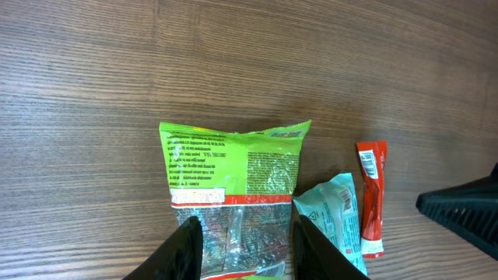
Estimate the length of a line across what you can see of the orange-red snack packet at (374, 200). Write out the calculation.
Physical size ≈ 14.5 cm
Endpoints: (372, 142), (376, 258)
Size in pixels = √((376 − 372)² + (258 − 142)²) = 116 px
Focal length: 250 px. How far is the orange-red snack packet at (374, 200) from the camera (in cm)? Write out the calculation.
Distance from the camera = focal length × physical size / size in pixels = 250 × 14.5 / 116 = 31.2 cm
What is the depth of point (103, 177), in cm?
21.6
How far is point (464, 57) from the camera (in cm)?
36.4
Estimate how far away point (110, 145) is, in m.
0.217
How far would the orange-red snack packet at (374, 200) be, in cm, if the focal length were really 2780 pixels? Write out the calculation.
Distance from the camera = focal length × physical size / size in pixels = 2780 × 14.5 / 116 = 347.5 cm
